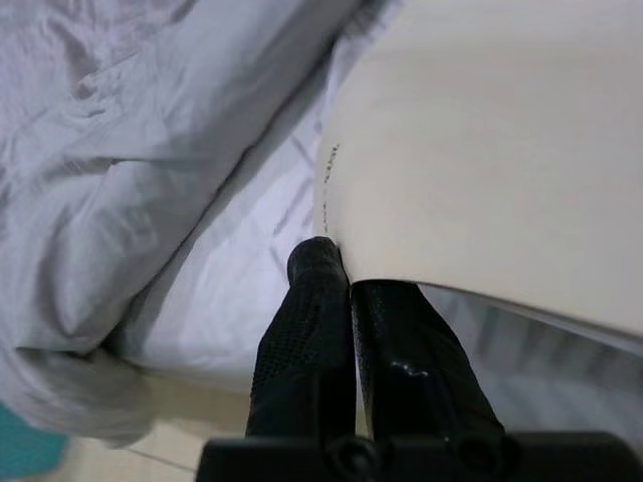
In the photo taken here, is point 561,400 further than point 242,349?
No

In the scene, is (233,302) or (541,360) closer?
(541,360)

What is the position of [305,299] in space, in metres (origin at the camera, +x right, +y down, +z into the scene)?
(-0.002, 0.011, 0.070)

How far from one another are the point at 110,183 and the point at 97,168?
0.03 m

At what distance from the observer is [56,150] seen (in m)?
0.35

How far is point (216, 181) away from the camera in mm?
250

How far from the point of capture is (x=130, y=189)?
0.26 meters

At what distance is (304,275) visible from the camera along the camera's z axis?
75mm

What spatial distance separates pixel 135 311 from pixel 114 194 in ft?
0.28

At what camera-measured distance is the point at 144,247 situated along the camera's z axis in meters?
0.26

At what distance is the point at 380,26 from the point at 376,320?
0.21 meters

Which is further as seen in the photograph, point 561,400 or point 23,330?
point 23,330

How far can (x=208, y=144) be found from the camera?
0.780 feet

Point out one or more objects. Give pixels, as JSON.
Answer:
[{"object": "cream page", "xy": [482, 150]}]

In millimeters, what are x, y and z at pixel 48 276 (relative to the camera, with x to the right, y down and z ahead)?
(-188, 29, 280)

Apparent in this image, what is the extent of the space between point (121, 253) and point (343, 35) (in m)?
0.19

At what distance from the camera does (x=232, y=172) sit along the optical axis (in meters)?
0.26

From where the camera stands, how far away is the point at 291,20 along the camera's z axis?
220mm
